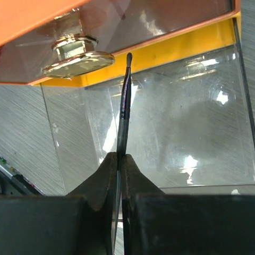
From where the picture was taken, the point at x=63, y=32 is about 10.7 cm away.
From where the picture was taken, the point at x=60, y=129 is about 37.7 cm away.
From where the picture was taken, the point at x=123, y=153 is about 14.0 cm away.
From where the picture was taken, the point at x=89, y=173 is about 36.0 cm away.
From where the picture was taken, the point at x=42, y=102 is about 38.7 cm away.
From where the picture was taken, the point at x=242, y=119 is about 25.9 cm away.
